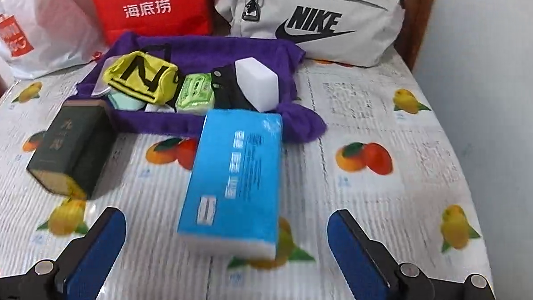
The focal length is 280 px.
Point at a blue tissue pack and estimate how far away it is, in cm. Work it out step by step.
Pixel: (235, 181)
Endpoints: (190, 178), (280, 187)
Span in the image = sqrt((280 - 190)^2 + (187 - 178)^2) = 90 px
True span ≈ 8.5 cm
Distance from the camera = focal length * true span / span in the image = 280 * 8.5 / 90 = 26.4 cm
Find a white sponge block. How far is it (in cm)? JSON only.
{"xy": [257, 83], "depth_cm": 34.4}
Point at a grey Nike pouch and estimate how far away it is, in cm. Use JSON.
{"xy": [314, 8], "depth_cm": 41.4}
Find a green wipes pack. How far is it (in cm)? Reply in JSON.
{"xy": [196, 97], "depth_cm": 36.9}
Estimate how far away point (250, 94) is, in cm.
37.3
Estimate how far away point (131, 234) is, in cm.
28.0
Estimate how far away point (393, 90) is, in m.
0.42
